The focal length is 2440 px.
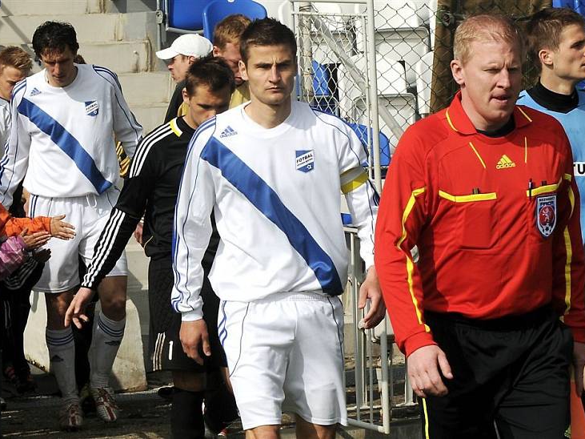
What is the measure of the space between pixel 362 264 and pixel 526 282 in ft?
17.8

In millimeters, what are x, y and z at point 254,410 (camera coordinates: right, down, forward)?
(-152, 770, 9828)

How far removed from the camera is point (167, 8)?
24783 mm

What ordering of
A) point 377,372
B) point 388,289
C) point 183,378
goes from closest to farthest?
point 388,289, point 183,378, point 377,372

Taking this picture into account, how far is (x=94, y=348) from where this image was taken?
50.9ft

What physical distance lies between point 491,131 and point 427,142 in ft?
0.81

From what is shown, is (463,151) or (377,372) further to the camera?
(377,372)

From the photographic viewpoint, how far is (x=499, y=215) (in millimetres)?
8663

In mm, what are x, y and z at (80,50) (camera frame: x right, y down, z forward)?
(-2117, -1681, 24331)

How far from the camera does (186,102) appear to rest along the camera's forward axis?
42.2 feet

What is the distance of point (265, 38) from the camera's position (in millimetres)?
10258

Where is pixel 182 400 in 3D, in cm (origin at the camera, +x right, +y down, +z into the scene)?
(-54, 90, 1211)

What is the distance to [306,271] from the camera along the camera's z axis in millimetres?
9984

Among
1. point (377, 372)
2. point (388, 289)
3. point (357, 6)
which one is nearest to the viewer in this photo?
point (388, 289)

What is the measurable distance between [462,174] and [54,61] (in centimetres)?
672

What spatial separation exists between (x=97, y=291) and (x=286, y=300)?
592 centimetres

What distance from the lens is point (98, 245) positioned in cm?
1237

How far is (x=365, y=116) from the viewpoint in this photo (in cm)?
1626

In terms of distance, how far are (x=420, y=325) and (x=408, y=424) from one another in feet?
18.0

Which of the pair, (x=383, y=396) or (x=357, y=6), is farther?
(x=357, y=6)

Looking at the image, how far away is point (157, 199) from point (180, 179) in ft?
3.85

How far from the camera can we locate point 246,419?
9.88 meters

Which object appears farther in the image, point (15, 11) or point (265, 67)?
point (15, 11)
